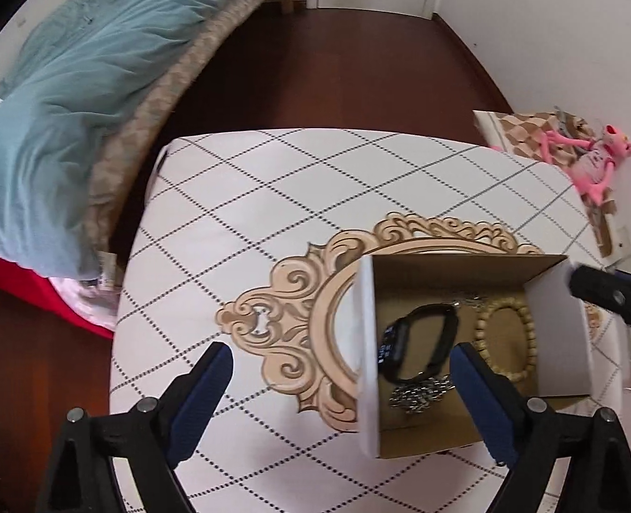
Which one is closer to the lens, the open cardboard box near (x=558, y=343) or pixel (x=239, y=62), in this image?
the open cardboard box near (x=558, y=343)

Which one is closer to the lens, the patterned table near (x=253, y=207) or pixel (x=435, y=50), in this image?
the patterned table near (x=253, y=207)

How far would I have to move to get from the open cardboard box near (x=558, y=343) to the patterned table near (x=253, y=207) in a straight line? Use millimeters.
about 307 mm

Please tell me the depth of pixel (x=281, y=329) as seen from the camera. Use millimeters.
about 223 mm

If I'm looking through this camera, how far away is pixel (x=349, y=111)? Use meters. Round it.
about 0.98 m

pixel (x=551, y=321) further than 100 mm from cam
yes

